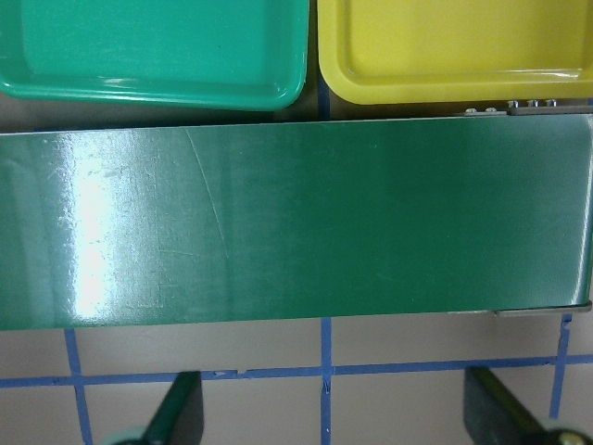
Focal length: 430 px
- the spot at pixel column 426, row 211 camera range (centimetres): 32.2
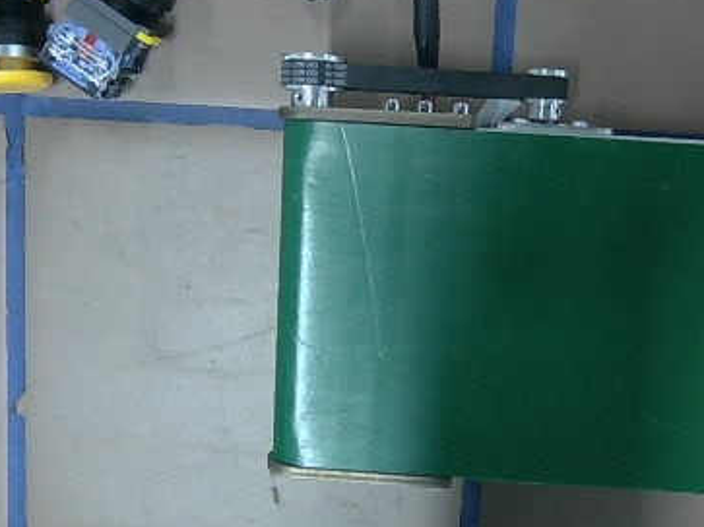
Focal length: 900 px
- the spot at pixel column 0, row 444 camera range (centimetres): 48.1
